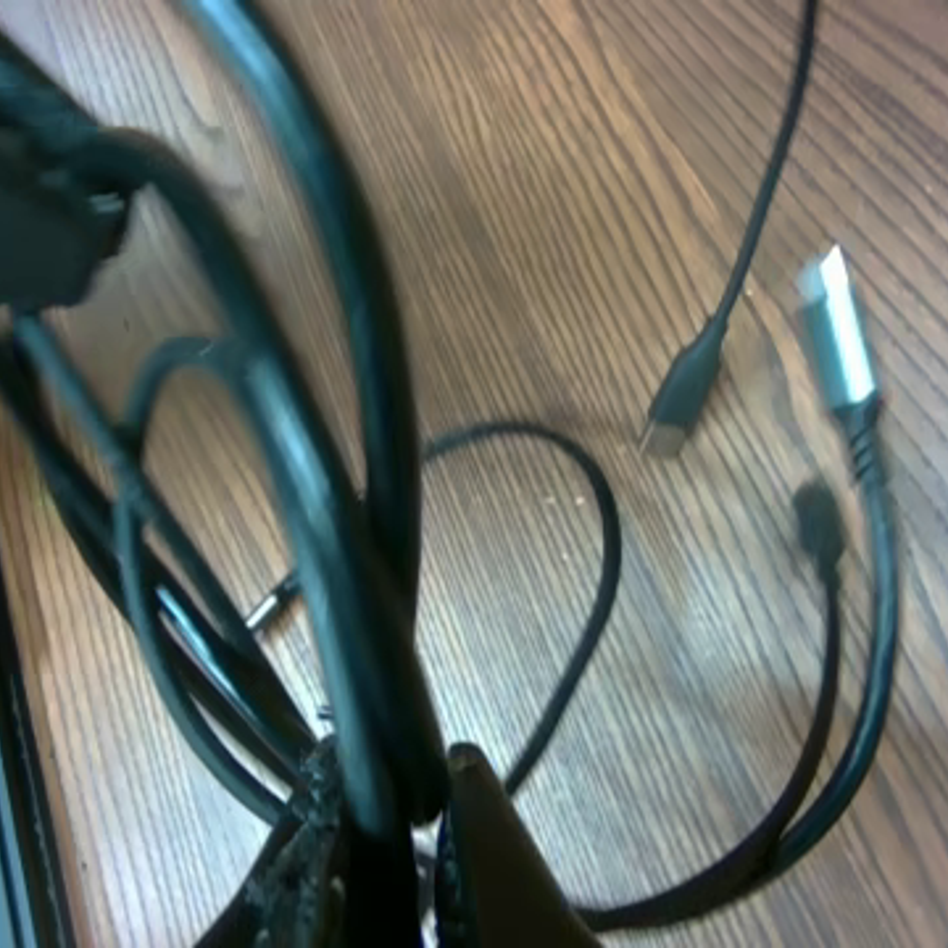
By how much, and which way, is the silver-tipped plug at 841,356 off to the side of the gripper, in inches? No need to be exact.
Approximately 5 inches right.
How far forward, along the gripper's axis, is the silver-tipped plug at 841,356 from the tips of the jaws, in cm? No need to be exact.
18 centimetres ahead.
